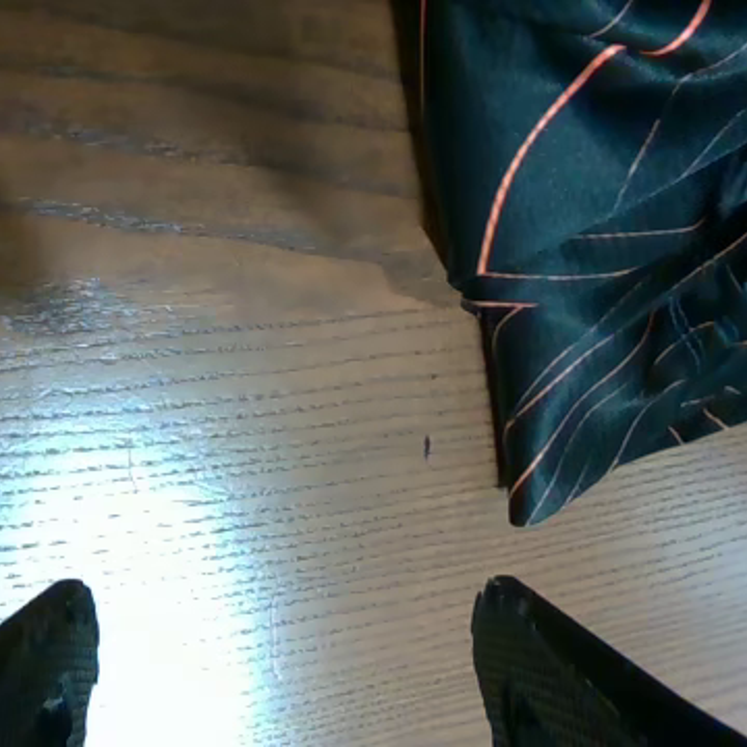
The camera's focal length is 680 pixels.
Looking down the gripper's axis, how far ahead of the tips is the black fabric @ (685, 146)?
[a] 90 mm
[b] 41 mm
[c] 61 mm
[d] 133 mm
[a]

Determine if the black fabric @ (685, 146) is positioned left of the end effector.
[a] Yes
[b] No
[b]

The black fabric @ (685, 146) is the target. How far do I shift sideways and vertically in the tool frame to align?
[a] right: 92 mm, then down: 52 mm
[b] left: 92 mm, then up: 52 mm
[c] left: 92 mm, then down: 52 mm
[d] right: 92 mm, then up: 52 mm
[d]

